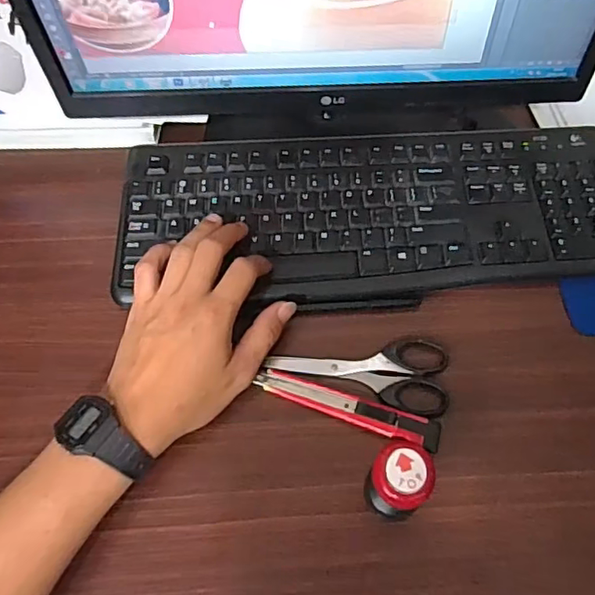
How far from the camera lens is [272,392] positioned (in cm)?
40.9

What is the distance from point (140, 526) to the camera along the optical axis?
15.13 inches

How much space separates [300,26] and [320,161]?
0.12 metres

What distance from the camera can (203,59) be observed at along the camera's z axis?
39.9 cm

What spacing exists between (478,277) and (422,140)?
0.450 ft

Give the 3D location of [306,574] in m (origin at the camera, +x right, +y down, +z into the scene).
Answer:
(0.008, 0.176, 0.379)

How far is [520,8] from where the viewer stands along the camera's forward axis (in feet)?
1.17

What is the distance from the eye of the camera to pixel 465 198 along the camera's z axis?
0.45 meters

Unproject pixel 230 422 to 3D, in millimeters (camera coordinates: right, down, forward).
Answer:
(-46, 86, 406)

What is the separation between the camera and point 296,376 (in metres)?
0.41

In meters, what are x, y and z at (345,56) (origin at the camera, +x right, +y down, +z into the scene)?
(0.038, -0.189, 0.396)

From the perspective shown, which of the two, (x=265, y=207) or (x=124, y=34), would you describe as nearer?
(x=124, y=34)

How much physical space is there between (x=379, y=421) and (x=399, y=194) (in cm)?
18.8

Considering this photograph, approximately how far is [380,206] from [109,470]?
276mm

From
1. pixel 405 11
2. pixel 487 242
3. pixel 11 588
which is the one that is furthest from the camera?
pixel 487 242

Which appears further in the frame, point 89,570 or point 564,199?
point 564,199

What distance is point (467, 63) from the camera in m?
0.40

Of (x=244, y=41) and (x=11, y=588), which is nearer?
(x=11, y=588)

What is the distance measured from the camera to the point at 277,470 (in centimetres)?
39.6

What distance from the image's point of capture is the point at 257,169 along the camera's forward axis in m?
0.47

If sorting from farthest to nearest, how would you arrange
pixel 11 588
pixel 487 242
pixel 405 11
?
1. pixel 487 242
2. pixel 405 11
3. pixel 11 588

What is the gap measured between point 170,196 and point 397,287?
0.21m

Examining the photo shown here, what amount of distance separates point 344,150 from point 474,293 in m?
0.17
